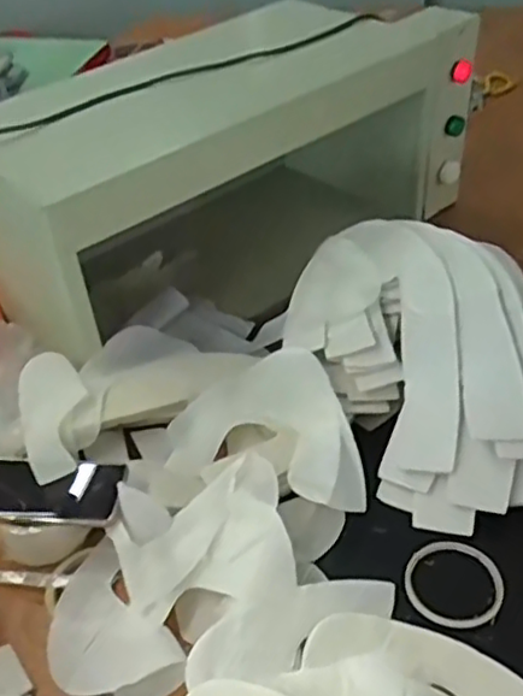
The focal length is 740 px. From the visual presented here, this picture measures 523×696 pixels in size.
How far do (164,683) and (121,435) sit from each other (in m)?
0.286

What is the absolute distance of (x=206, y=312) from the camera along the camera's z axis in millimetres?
959

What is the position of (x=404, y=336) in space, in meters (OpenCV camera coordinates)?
(0.155, -0.012, 0.817)

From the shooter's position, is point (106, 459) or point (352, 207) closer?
point (106, 459)

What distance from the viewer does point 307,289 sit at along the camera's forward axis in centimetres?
85.0

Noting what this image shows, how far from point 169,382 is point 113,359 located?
2.75 inches

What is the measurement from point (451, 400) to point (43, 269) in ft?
1.506

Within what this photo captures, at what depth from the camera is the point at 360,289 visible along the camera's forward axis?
82.9cm

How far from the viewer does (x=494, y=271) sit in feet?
2.649

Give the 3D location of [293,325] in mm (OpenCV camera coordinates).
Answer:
(35, -24, 829)

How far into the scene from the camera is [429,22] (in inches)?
37.36

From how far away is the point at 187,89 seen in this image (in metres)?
0.916

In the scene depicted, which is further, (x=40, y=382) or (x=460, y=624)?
(x=40, y=382)

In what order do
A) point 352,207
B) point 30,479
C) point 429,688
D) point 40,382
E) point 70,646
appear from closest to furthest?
point 429,688, point 70,646, point 30,479, point 40,382, point 352,207

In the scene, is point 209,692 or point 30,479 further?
point 30,479

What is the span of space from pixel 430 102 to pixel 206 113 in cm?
29.9

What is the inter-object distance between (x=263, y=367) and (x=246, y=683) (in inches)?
12.89

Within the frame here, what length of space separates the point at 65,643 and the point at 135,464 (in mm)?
198

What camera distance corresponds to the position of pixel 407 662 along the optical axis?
1.949ft

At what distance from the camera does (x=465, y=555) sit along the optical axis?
27.06 inches

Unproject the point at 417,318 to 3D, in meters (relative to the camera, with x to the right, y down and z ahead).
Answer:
(0.166, -0.031, 0.801)

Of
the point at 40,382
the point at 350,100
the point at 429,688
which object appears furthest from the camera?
the point at 350,100

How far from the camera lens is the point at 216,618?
652 mm
